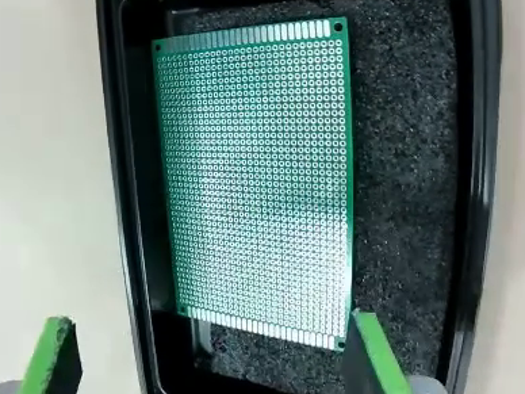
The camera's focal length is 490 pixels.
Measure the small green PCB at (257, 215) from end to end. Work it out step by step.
True span ≈ 11.9 cm
Edges: (250, 28), (262, 334)
Span in pixels = √((262 − 250)² + (334 − 28)²) = 306 px
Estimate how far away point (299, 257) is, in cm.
17.6
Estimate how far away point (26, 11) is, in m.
0.233
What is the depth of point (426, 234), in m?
0.151
